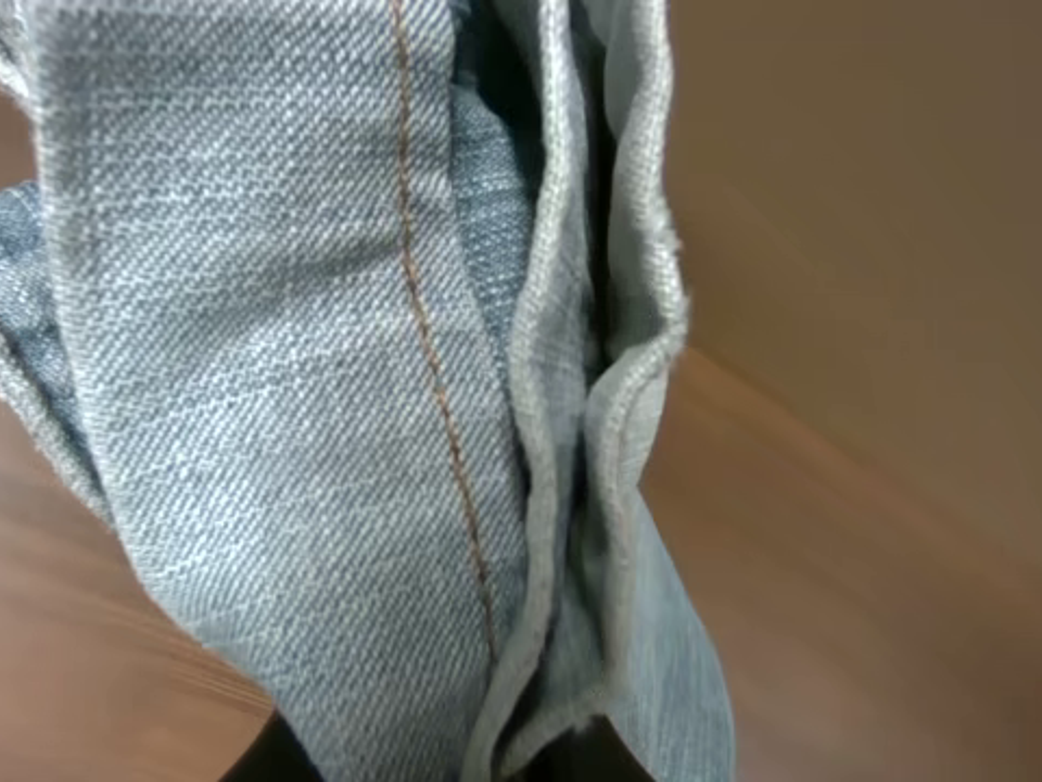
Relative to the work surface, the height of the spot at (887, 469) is 0.0 cm.
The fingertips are 22.1 cm off the work surface.
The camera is 31.4 cm above the work surface.
